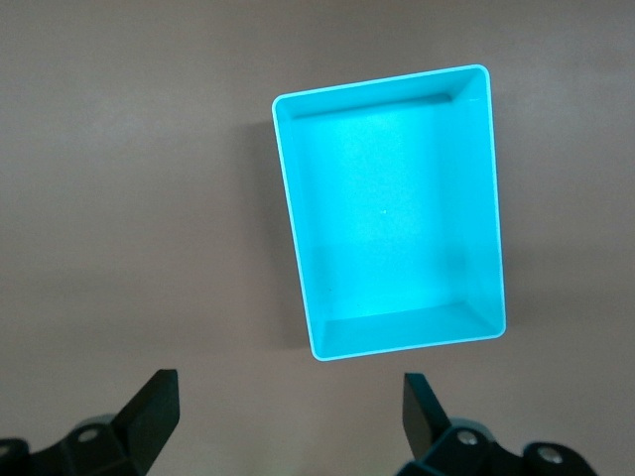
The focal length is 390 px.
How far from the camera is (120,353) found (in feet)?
1.911

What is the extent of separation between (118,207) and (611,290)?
2.379 ft

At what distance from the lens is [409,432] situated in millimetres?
137

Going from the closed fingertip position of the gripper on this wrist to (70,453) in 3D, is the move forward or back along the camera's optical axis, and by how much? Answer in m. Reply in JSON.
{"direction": "back", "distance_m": 0.065}

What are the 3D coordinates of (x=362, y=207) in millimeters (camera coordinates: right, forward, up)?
(60, 543, 45)

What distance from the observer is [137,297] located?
1.861ft

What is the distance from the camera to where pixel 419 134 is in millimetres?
524

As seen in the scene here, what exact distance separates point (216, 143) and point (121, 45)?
0.581 ft

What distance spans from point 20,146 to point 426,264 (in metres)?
0.596

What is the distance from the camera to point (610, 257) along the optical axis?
54.9 cm

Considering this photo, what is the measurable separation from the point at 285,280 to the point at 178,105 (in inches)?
11.15

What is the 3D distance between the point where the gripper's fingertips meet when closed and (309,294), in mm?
322

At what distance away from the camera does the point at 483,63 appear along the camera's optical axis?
50.6 cm

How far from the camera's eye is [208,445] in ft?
1.996

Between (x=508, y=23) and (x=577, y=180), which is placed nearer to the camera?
(x=508, y=23)

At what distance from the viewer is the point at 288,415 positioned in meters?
0.598

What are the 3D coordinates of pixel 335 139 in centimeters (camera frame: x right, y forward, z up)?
(2.2, 52.6, 13.7)

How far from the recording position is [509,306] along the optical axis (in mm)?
564

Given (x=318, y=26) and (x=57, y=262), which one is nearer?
(x=318, y=26)

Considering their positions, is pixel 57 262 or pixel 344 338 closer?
pixel 344 338

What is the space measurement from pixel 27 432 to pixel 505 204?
81.3 centimetres

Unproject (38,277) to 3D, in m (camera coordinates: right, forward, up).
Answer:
(-0.417, 0.563, -0.056)

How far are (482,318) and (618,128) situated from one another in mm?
320

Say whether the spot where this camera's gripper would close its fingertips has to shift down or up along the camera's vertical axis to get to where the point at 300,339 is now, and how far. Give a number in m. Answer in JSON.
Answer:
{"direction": "down", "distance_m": 0.091}

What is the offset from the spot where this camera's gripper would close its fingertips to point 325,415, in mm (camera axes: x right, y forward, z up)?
(20, 434, -215)
